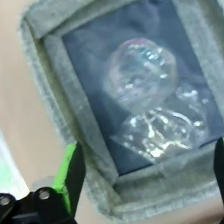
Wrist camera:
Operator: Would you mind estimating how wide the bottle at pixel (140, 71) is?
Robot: approximately 93 millimetres
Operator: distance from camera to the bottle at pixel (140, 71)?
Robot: approximately 344 millimetres
